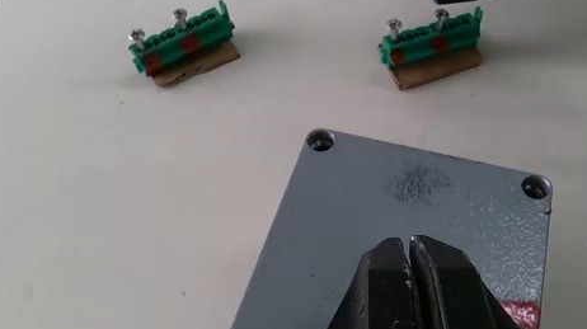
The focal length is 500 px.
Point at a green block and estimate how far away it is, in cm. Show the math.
Pixel: (422, 43)
Opposite edges: (381, 55), (479, 25)
Size in pixels = sqrt((479 - 381)^2 + (55 - 25)^2) = 102 px
Actual size: about 4.7 cm
Distance from the camera = focal length * actual size / size in pixels = 500 * 4.7 / 102 = 23.0 cm
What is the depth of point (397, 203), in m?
0.134
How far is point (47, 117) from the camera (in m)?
0.222
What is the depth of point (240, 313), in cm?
11.9
